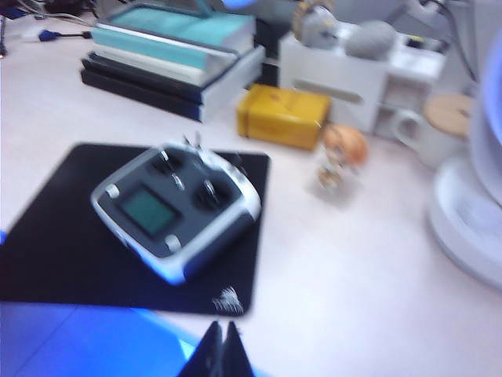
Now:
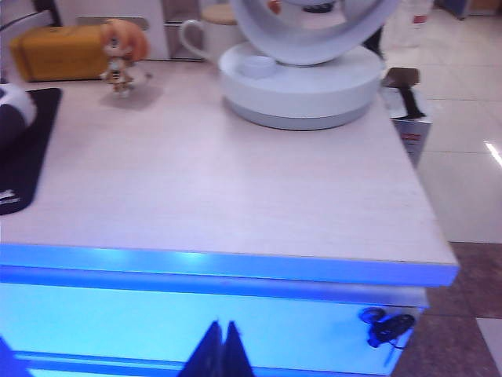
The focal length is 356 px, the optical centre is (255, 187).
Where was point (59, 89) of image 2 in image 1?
[267, 156]
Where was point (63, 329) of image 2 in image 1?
out of view
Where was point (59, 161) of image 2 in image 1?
[270, 261]
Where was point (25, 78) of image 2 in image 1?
[240, 133]
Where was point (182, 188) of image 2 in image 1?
[379, 343]
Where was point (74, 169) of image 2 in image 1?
[282, 277]
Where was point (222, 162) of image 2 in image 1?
[420, 320]
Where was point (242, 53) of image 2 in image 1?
[463, 178]
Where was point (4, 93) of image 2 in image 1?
[242, 194]
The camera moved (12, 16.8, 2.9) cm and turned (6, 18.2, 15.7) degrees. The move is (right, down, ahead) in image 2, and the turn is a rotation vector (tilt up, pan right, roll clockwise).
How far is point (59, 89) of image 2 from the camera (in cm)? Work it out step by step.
Same point in image 1: (267, 156)
Lens distortion: small
With the camera's turn undone = (267, 156) rotated by (-6, -18.2, -15.7) degrees = (148, 206)
Parallax in y = 206 - 89 = 117 px
Pixels from centre = 206 - 187 = 19 px
Depth = (focal length * move down - pixels from centre * move ahead) / parallax = (356 * 16.8 - 19 * 2.9) / 117 = (5980.8 - 55.1) / 117 = 5925.7 / 117 = 50.6 cm
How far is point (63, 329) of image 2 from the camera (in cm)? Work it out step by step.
Same point in image 1: out of view, so can't triangulate
Depth by eye: about 36.8 cm
